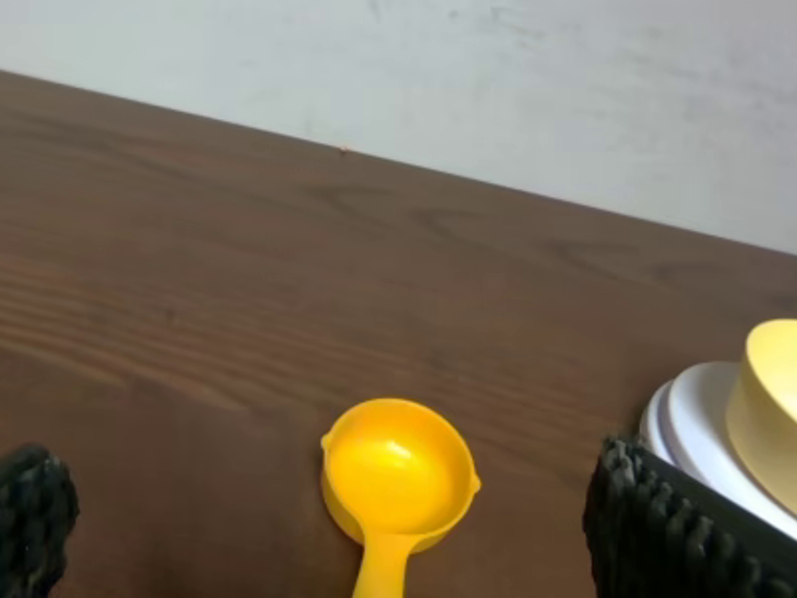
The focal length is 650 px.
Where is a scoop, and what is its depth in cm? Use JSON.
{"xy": [399, 477], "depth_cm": 29.3}
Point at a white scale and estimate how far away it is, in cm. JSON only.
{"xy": [682, 421], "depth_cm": 32.6}
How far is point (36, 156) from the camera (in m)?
0.49
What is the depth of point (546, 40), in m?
0.55
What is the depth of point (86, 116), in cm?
56.3
